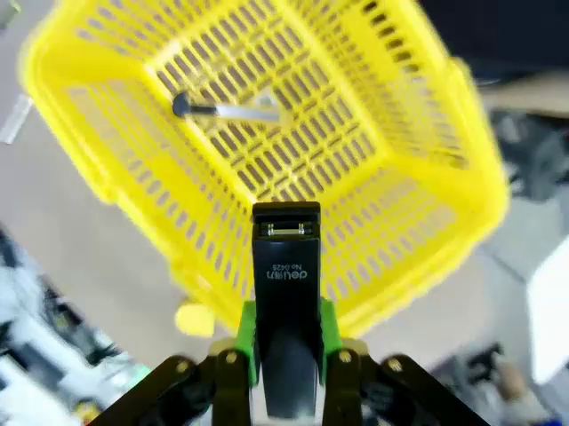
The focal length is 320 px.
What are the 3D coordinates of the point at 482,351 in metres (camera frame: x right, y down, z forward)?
(1.439, 0.962, 1.912)

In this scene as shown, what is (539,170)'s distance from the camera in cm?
96.9

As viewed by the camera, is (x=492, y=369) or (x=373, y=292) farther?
(x=492, y=369)

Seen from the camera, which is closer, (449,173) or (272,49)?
(449,173)

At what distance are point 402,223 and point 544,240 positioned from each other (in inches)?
79.97

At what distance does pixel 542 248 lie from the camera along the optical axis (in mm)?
1624

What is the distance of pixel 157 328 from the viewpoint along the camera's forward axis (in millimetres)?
483

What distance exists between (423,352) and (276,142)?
0.492 meters

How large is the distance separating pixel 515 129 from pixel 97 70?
4.826 feet

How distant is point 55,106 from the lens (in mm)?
180

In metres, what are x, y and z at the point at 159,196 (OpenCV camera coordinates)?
(-0.101, -0.019, 0.247)

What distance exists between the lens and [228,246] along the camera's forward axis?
0.997 feet

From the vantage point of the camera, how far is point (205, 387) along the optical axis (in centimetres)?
9.5

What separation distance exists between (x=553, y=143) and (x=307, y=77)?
1175 millimetres

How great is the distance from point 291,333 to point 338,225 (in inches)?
9.89

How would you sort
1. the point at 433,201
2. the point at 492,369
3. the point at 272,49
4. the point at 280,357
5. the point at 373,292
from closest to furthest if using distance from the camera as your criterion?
the point at 280,357
the point at 373,292
the point at 433,201
the point at 272,49
the point at 492,369

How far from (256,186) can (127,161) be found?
0.635 ft

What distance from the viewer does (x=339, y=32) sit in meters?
0.283

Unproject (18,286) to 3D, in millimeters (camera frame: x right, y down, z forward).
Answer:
(-662, 164, 592)

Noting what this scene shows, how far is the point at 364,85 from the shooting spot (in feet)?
1.067

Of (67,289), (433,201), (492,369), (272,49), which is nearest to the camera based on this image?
(433,201)

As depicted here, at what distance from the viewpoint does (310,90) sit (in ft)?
1.200

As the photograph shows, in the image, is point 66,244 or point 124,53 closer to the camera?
point 124,53
